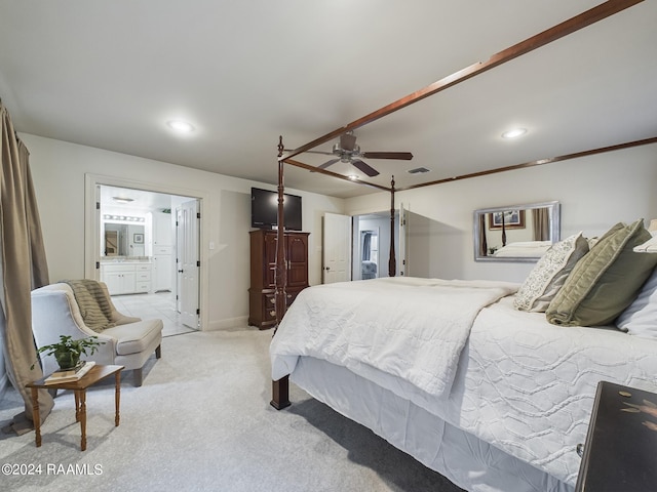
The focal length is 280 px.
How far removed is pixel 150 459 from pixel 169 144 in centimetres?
286

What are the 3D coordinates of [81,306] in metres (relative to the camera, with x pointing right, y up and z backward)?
(-2.29, -0.57, -2.56)

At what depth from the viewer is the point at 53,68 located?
1.79m

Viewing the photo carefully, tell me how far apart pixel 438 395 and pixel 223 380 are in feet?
6.70

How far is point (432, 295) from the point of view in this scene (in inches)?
63.4

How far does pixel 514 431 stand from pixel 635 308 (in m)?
0.64

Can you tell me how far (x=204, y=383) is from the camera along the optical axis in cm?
245

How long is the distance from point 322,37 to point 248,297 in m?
3.84

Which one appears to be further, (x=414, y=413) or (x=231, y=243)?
(x=231, y=243)

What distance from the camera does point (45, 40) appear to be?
1563 millimetres

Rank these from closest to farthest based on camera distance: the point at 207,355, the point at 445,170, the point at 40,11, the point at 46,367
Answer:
1. the point at 40,11
2. the point at 46,367
3. the point at 207,355
4. the point at 445,170

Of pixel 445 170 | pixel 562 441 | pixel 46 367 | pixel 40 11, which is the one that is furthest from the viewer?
pixel 445 170

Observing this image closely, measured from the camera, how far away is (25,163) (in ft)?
8.41

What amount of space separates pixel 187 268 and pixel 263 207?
1541 millimetres

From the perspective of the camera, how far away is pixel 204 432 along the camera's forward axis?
1803 mm

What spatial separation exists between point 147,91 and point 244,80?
771 millimetres

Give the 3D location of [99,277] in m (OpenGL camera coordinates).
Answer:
(-2.71, -0.37, -3.26)

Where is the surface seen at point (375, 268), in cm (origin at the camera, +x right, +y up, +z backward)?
(131, -62, -778)

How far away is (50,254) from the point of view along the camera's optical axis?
294 cm

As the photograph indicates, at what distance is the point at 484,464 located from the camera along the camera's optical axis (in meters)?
1.18

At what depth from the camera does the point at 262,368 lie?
2771mm

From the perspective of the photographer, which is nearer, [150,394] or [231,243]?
[150,394]

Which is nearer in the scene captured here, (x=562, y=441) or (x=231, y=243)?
(x=562, y=441)
